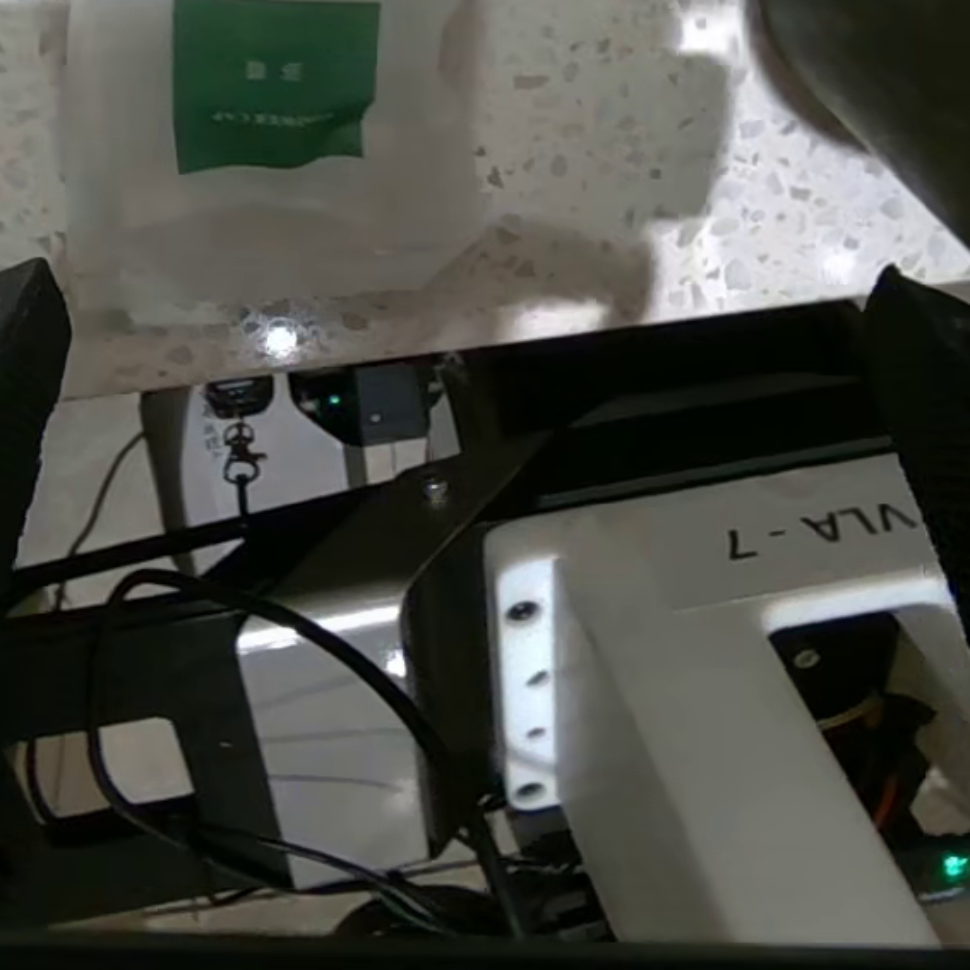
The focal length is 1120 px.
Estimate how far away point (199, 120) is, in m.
0.17
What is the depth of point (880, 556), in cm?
34.3
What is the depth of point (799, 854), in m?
0.27
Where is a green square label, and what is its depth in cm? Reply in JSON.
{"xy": [275, 59], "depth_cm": 16.2}
